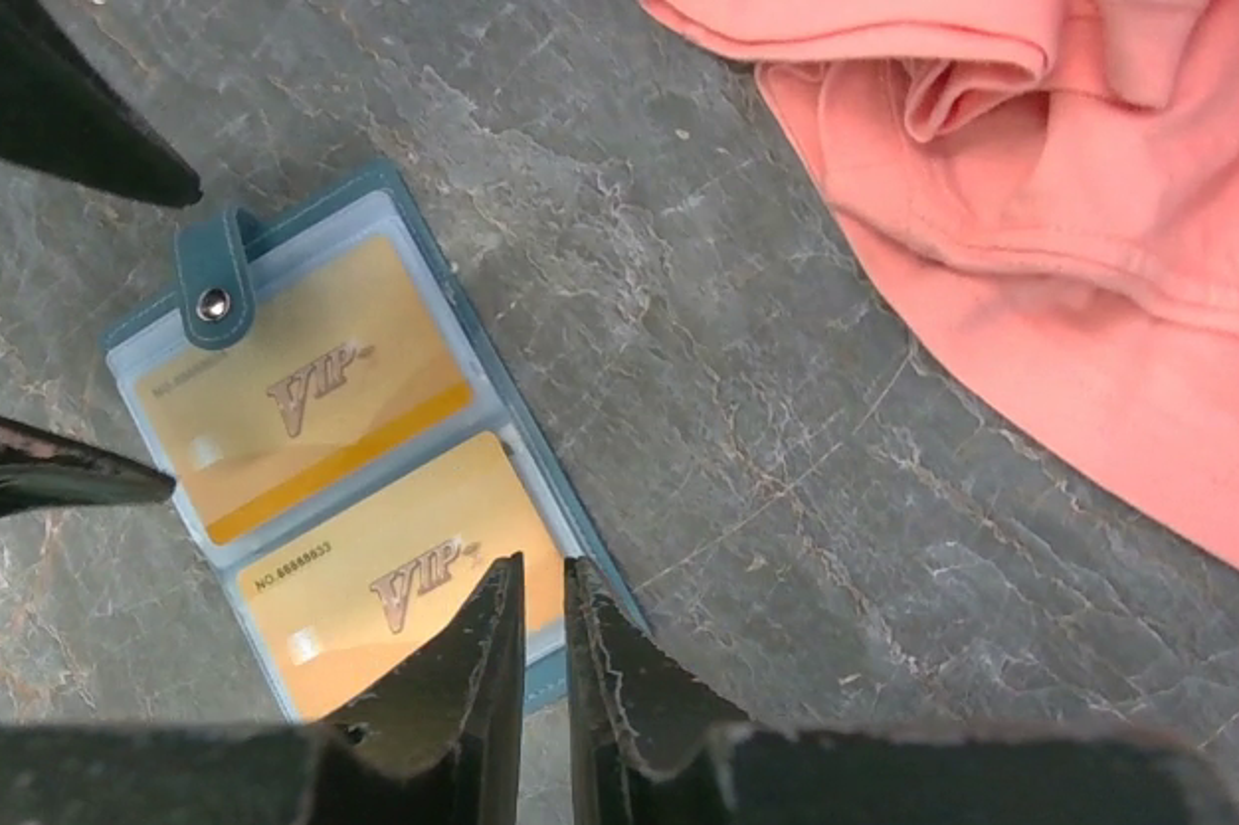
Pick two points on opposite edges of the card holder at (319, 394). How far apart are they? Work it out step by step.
True span ≈ 10.3 cm
Edge pixels: (202, 553), (512, 387)
Apparent span = √((512 - 202)² + (553 - 387)²) = 352 px
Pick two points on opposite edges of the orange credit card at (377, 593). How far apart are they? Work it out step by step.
True span ≈ 8.5 cm
Edge pixels: (266, 647), (538, 518)
Apparent span = √((538 - 266)² + (647 - 518)²) = 301 px
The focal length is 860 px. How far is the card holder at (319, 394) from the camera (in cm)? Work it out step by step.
Depth = focal length × true span / apparent span = 860 × 10.3 / 352 = 25.2 cm
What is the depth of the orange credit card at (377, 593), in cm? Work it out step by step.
Depth = focal length × true span / apparent span = 860 × 8.5 / 301 = 24.3 cm
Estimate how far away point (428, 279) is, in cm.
23.2
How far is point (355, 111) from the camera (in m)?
0.25
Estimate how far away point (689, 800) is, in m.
0.04
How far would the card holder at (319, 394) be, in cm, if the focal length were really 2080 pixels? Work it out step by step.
Depth = focal length × true span / apparent span = 2080 × 10.3 / 352 = 60.9 cm
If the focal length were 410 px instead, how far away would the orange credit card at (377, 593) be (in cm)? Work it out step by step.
Depth = focal length × true span / apparent span = 410 × 8.5 / 301 = 11.6 cm
